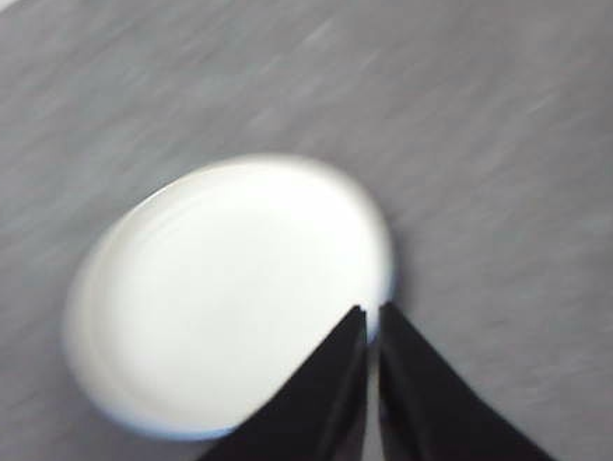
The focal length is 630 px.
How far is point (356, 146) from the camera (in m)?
0.547
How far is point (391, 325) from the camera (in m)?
0.110
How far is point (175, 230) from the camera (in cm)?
48.9
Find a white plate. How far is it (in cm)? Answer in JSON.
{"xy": [213, 287], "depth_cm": 44.8}
